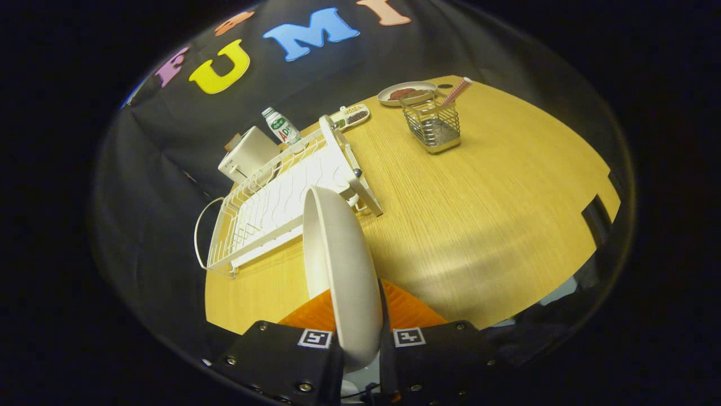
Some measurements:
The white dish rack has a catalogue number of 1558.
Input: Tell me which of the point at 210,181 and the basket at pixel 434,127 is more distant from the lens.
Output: The farther one is the point at 210,181.
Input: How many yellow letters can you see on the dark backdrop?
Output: There is one yellow letter on the backdrop.
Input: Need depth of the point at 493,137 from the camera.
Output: Its depth is about 23.4 cm.
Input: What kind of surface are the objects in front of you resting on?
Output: A light wooden tabletop
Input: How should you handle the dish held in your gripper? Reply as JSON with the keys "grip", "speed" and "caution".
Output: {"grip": "firm but gentle, on the rim", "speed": "slow", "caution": "avoid knocking it against the rack or table"}
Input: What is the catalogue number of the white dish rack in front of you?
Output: The white dish rack's catalogue number is 1558.
